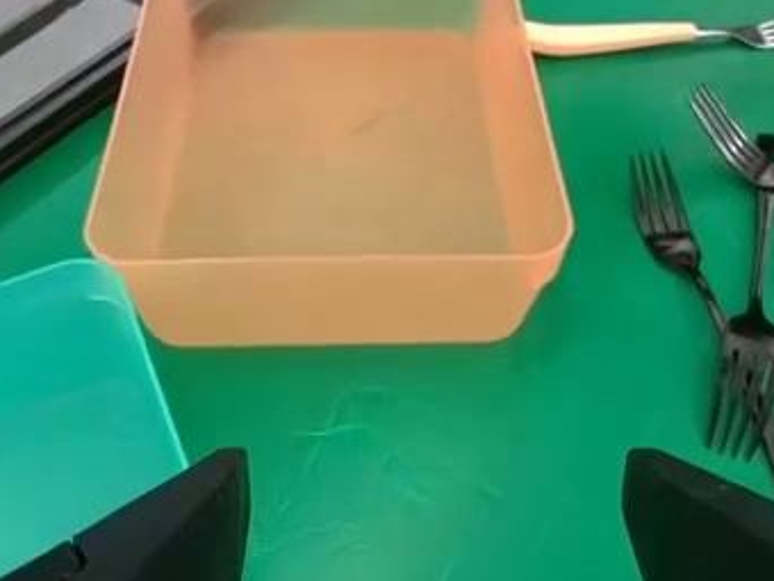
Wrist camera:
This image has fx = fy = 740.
If y increases upward from the bottom of the image, is the y of the cream-handled fork @ (556, 39) minus the y of the dark fork @ (663, 222) negative or positive?
Positive.
If this photo were flipped top-to-bottom, on which side of centre would the cream-handled fork @ (556, 39) be: left or right?
Right.
Would turning the camera left swing it toward or away from the cream-handled fork @ (556, 39)?
Away from.
